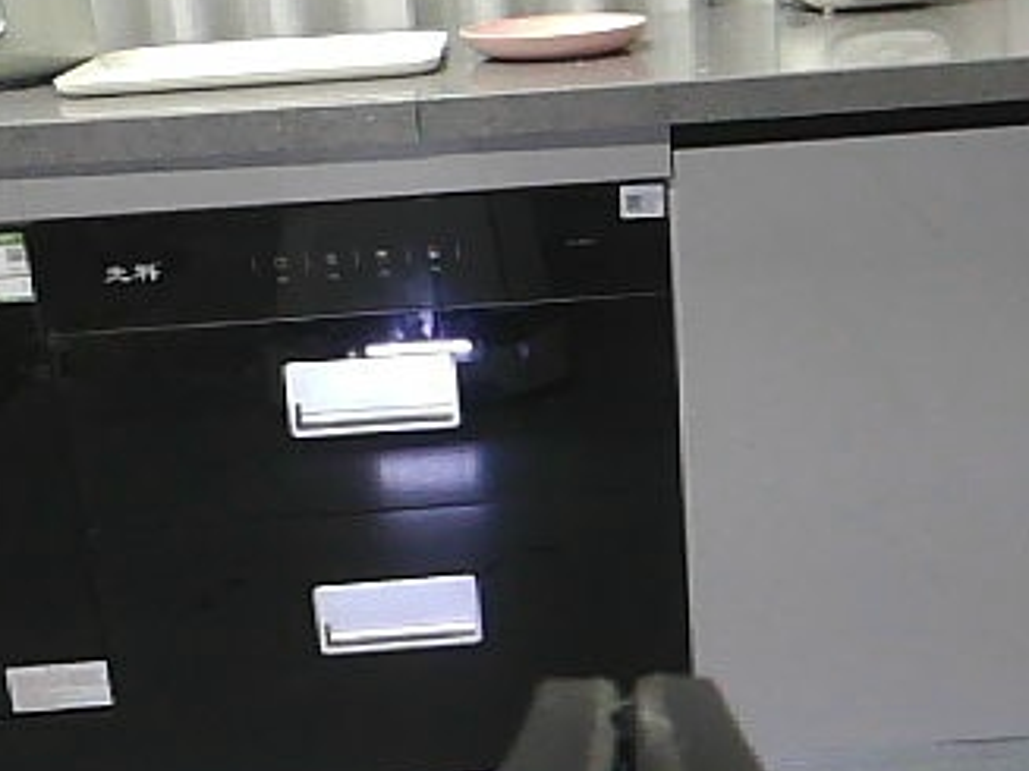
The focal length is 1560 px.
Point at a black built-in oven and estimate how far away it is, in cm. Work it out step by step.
Pixel: (372, 429)
Endpoints: (88, 512), (678, 467)
Span in the image = √((678 - 88)² + (512 - 467)²) = 592 px
Actual span ≈ 57.1 cm
Distance from the camera = focal length × actual span / span in the image = 1560 × 57.1 / 592 = 150.5 cm
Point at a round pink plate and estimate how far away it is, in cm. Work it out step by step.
Pixel: (549, 36)
Endpoints: (461, 36), (637, 36)
Span in the image = 637 - 461 = 176 px
Actual span ≈ 18.0 cm
Distance from the camera = focal length × actual span / span in the image = 1560 × 18.0 / 176 = 159.5 cm
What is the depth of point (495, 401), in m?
1.499
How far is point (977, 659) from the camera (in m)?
1.617
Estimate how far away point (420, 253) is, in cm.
144.3
